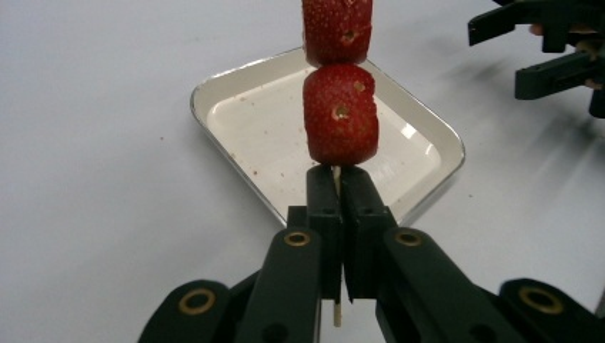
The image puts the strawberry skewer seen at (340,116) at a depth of 8.8cm.
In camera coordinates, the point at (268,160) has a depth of 19.7cm.
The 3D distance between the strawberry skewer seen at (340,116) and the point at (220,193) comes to 11.2cm.
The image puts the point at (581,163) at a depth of 26.3cm.
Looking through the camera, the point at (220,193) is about 18.0cm away.
